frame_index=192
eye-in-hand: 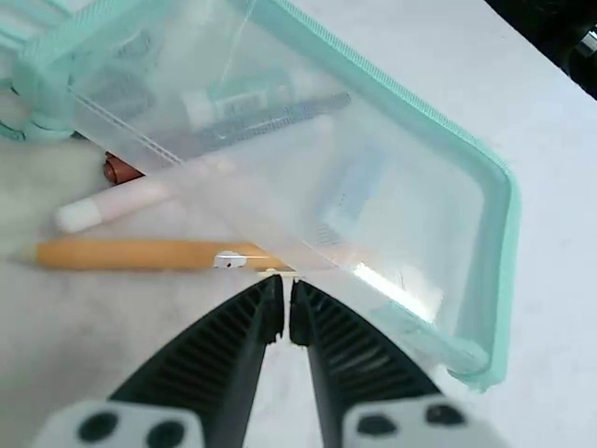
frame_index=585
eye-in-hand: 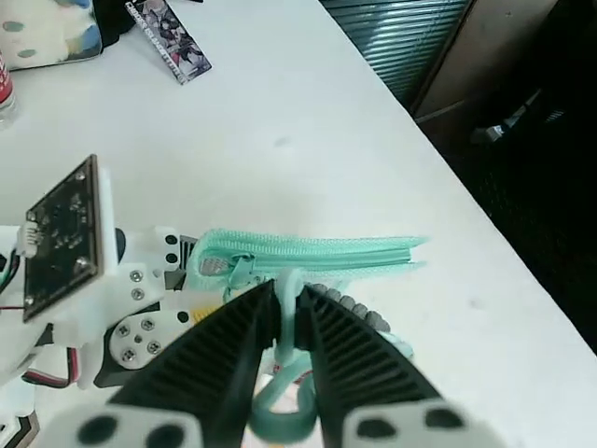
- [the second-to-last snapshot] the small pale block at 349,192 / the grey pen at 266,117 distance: 5.8 cm
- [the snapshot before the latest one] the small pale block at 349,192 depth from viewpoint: 21.7 cm
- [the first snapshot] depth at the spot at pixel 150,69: 20.0 cm
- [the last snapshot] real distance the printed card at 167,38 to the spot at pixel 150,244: 35.2 cm
